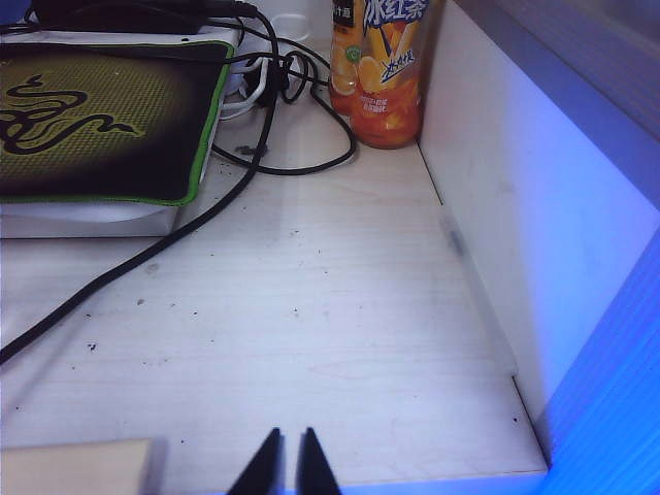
- Where in the image can you see a partition wall? If it isn't there, say None.
- 516,186
